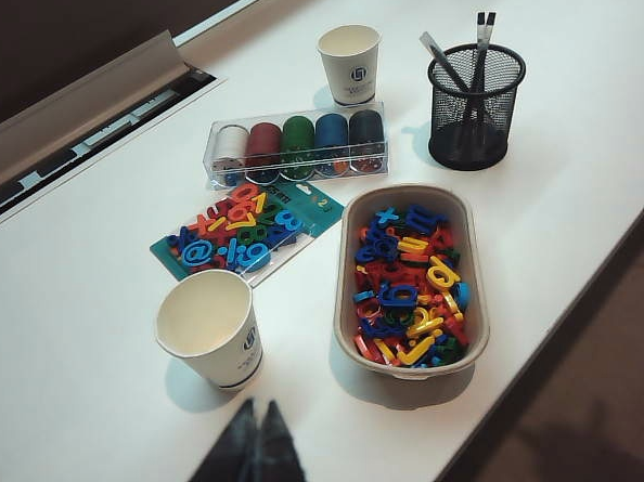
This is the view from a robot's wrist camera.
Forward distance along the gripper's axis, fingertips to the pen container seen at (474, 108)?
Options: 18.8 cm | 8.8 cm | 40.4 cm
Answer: 40.4 cm
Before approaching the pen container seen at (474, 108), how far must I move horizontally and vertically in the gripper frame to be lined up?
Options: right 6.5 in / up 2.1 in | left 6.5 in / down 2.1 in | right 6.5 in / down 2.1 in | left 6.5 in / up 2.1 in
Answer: right 6.5 in / down 2.1 in
